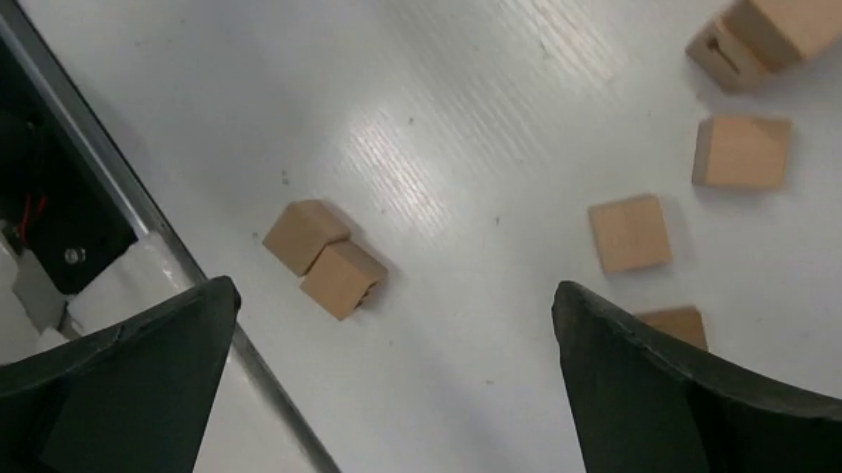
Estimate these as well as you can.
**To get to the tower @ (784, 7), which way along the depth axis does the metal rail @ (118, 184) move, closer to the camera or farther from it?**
closer

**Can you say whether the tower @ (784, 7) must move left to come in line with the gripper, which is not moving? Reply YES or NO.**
YES

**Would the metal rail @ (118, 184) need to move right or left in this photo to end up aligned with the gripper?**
right

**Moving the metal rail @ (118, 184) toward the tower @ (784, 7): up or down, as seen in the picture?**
up

